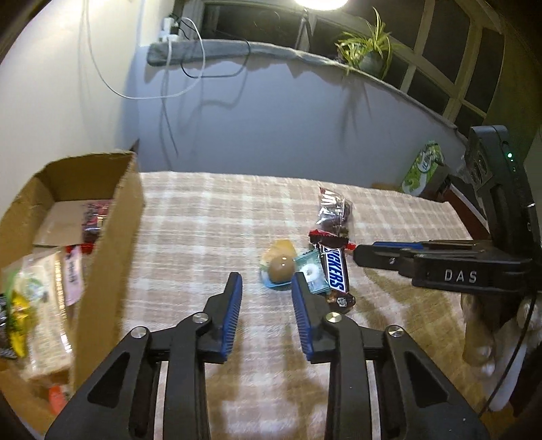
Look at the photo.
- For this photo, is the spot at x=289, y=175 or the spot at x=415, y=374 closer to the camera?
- the spot at x=415, y=374
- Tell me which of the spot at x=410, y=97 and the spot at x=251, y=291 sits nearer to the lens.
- the spot at x=251, y=291
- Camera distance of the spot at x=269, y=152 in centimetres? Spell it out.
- seventy centimetres
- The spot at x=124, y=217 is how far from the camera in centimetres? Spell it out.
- fifteen centimetres
